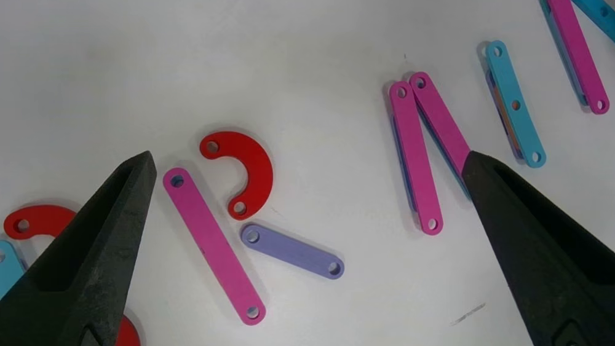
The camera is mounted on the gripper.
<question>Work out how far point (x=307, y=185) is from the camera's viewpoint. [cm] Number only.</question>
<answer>31.7</answer>
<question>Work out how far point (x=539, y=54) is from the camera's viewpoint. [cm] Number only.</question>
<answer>38.5</answer>
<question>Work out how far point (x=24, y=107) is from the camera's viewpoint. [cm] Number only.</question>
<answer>26.1</answer>
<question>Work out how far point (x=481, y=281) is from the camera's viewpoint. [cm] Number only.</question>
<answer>36.2</answer>
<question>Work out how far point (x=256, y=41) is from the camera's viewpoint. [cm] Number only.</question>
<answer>30.8</answer>
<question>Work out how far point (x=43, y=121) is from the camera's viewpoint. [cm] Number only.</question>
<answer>26.4</answer>
